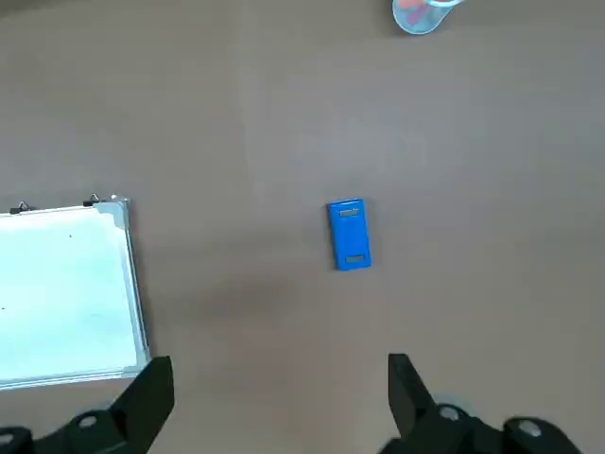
I'd like to know the distance between pixel (537, 178) and pixel (579, 280). [cm] -> 18.9
What is the true 3D distance from pixel (78, 208) to pixel (198, 303) (cm)? -> 24.3
Please report the distance between the lens and pixel (579, 280). [cm] -> 60.9
How much distance separates the camera from pixel (166, 241) (cm)? -> 59.8
what is distance of pixel (78, 208) to the camera
[cm] -> 58.2
How far off is pixel (234, 408) from whoever took this picture (cm)? -> 63.0
